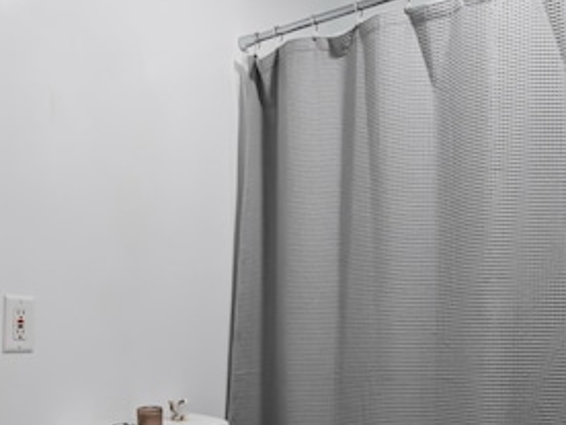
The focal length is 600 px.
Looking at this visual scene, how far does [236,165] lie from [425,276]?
696 mm

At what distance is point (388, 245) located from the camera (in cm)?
167

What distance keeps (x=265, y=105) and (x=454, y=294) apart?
2.71ft

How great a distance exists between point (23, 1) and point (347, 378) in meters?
1.23

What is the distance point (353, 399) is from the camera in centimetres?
165

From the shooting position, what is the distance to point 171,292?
63.6 inches

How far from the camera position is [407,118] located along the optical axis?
1.71 meters

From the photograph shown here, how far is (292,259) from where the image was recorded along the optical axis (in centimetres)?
180

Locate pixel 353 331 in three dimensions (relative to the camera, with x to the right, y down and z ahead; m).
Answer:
(0.19, 0.34, 1.69)

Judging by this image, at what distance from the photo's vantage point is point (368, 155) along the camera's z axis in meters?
1.77

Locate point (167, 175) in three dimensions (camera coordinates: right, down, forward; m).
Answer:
(-0.32, -0.10, 1.64)

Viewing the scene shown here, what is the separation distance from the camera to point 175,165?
168 centimetres

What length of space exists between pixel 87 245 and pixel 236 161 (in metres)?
0.70

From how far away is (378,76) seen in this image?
5.78 feet

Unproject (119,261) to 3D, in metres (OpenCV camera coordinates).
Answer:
(-0.41, 0.12, 1.45)

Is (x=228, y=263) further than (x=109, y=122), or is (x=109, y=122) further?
(x=228, y=263)

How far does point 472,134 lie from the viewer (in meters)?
1.62

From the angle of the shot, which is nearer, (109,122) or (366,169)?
(109,122)

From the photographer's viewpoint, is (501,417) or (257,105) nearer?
(501,417)

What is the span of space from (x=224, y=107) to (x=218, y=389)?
2.84ft

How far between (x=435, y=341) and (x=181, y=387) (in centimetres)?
69
